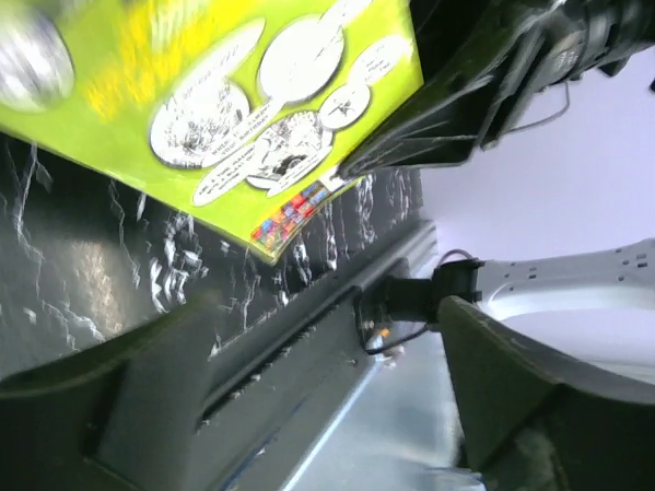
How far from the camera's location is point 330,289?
50.4 centimetres

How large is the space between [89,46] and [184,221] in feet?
0.600

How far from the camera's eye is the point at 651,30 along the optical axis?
231 mm

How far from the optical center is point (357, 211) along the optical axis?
558 millimetres

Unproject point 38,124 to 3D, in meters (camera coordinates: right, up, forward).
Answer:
(-0.093, 0.039, 0.138)

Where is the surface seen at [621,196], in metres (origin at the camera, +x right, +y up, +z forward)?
(0.508, 0.085, 0.720)

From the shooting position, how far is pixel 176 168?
0.186 meters

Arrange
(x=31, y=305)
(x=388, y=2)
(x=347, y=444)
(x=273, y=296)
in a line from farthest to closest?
(x=347, y=444), (x=273, y=296), (x=31, y=305), (x=388, y=2)

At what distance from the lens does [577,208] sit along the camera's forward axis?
756mm

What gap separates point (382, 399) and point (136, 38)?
22.97 inches

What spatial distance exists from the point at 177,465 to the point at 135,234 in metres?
0.188

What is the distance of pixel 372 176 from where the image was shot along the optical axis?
604 millimetres

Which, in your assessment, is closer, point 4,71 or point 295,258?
point 4,71

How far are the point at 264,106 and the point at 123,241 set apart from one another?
0.451 ft

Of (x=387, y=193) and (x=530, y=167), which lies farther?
(x=530, y=167)

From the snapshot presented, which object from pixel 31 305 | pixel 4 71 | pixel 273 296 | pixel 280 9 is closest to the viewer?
pixel 4 71

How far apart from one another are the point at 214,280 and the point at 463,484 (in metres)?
0.684

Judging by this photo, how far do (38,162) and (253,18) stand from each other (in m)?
0.147

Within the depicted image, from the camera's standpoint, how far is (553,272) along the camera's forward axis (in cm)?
47.4

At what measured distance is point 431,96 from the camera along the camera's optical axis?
0.217m

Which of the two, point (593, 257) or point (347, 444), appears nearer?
point (593, 257)

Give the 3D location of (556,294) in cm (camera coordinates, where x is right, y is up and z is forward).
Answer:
(25.2, -5.4, 46.1)

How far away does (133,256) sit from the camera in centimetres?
26.7
